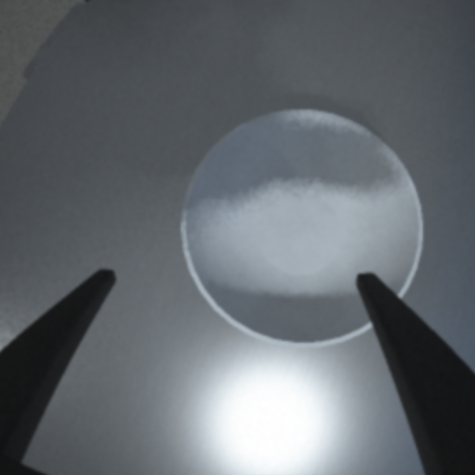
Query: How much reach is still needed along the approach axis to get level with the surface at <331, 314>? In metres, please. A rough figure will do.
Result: 0.06
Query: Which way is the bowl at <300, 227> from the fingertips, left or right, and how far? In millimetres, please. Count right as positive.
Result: 41
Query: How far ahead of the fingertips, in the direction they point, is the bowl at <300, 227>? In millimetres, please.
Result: 113
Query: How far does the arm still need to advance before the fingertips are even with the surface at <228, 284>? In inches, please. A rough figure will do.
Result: 3
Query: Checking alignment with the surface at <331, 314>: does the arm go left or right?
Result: right
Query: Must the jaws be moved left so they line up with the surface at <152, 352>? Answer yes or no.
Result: Yes.
